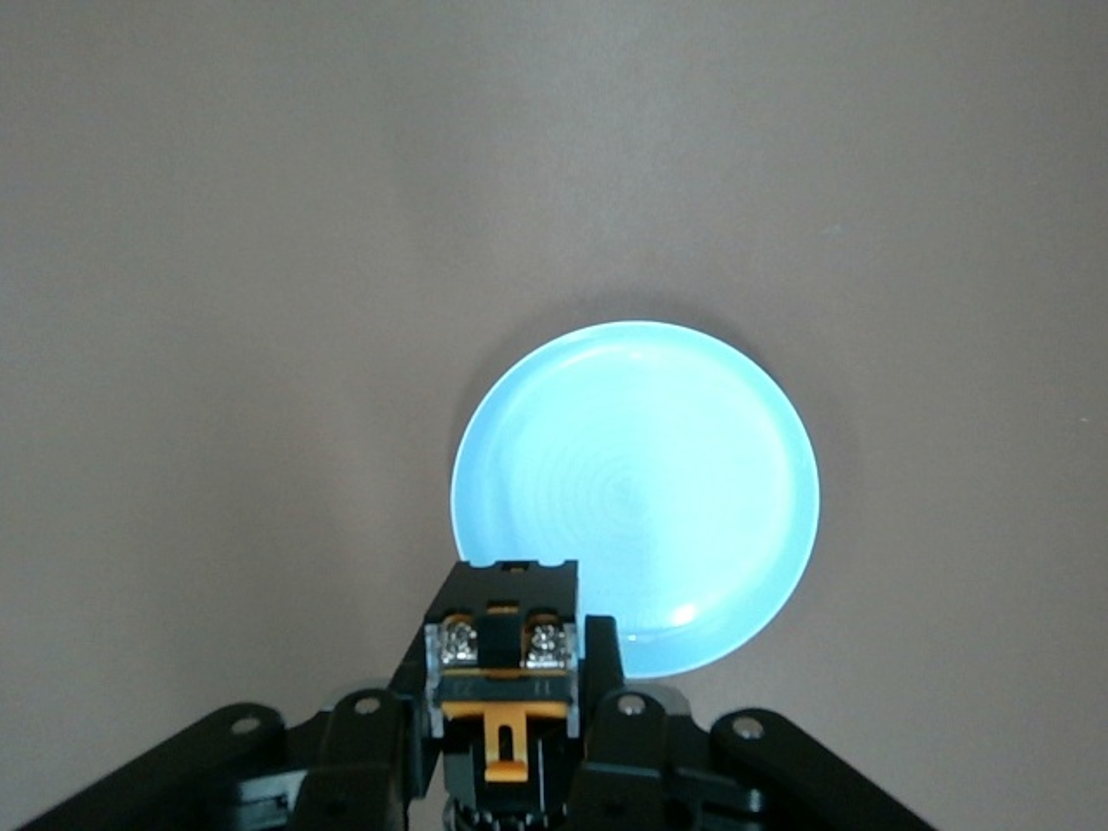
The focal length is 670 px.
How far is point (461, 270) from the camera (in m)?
0.343
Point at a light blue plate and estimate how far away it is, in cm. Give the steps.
Position in the image: (636, 450)
Opposite edges: (499, 383), (792, 590)
Span in the image = sqrt((792 - 499)^2 + (590 - 383)^2) = 359 px
Physical span ≈ 18.3 cm
Depth = focal length * physical span / span in the image = 670 * 18.3 / 359 = 34.2 cm
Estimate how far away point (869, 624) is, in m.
0.363
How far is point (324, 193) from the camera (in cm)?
33.9
